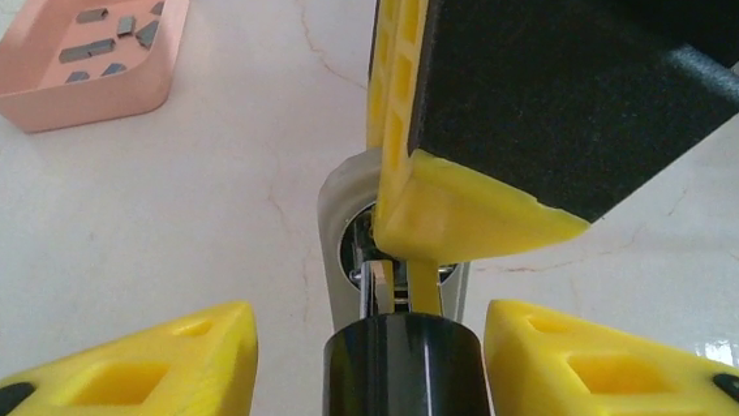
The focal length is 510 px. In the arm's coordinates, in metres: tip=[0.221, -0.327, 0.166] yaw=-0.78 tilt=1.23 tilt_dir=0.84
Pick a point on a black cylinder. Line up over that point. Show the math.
Black cylinder: at (403, 374)
Where the gripper would land: (370, 327)
Error right in the image ≈ 0.006 m
Error up in the image ≈ -0.012 m
Image right, in the arm's axes = (cos(yaw), sin(yaw)) = (cos(-0.78), sin(-0.78)) = (0.711, -0.703)
Image up, in the arm's axes = (-sin(yaw), cos(yaw)) = (0.703, 0.711)
Move = error right × image right + error up × image up = 0.006 × (0.711, -0.703) + (-0.012) × (0.703, 0.711) = (-0.004, -0.013) m
New position = tip + move = (0.221, -0.327) + (-0.004, -0.013) = (0.217, -0.340) m
Distance to move = √((-0.004)² + (-0.013)²) = 0.014 m
Already lined up (within 0.02 m)? 0.014 < 0.02, so yes
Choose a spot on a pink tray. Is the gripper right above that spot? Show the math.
Pink tray: at (24, 77)
Where the gripper would land: (370, 327)
Error right in the image ≈ -0.292 m
Error up in the image ≈ 0.277 m
Image right, in the arm's axes = (cos(yaw), sin(yaw)) = (cos(-0.78), sin(-0.78)) = (0.711, -0.703)
Image up, in the arm's axes = (-sin(yaw), cos(yaw)) = (0.703, 0.711)
Move = error right × image right + error up × image up = -0.292 × (0.711, -0.703) + 0.277 × (0.703, 0.711) = (-0.013, 0.402) m
New position = tip + move = (0.221, -0.327) + (-0.013, 0.402) = (0.208, 0.075) m
Distance to move = √((-0.013)² + 0.402²) = 0.402 m
Lined up (within 0.02 m)? 0.402 ≥ 0.02, so no
